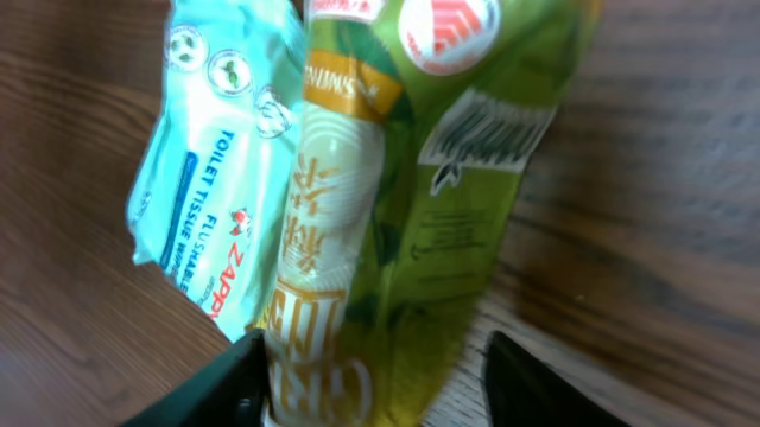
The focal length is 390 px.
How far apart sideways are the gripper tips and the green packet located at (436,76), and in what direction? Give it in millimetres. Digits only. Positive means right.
10
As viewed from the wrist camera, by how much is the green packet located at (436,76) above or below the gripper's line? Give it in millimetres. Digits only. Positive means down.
-65
